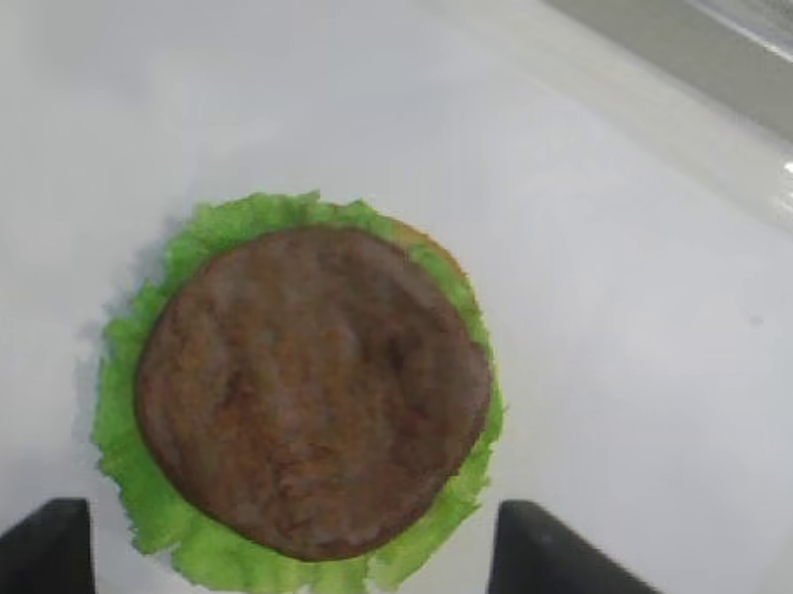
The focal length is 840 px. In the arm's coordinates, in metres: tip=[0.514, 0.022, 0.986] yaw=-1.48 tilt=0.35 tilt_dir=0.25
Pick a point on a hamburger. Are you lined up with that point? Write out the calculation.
Hamburger: at (309, 406)
Spot straight below the gripper: (314, 468)
Gap right in the image: about -0.001 m
Gap up in the image: about 0.017 m
Image right, in the arm's axes = (cos(yaw), sin(yaw)) = (cos(-1.48), sin(-1.48)) = (0.091, -0.996)
Image up, in the arm's axes = (-sin(yaw), cos(yaw)) = (0.996, 0.091)
Move = gap right * image right + gap up * image up = -0.001 * (0.091, -0.996) + 0.017 * (0.996, 0.091) = (0.017, 0.003) m
Goal = tip + move = (0.514, 0.022) + (0.017, 0.003) = (0.531, 0.025) m
Length of the move = sqrt(0.017^2 + 0.003^2) = 0.017 m
Lined up (within 0.02 m)? 0.017 < 0.02, so yes
